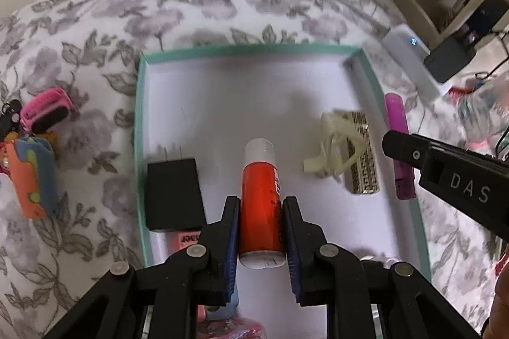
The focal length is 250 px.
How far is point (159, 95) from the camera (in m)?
0.219
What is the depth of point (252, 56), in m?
0.236
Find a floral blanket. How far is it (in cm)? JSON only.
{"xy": [80, 50], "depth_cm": 22.4}
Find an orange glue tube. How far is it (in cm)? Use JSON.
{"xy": [260, 219], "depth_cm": 10.2}
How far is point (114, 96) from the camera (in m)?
0.213
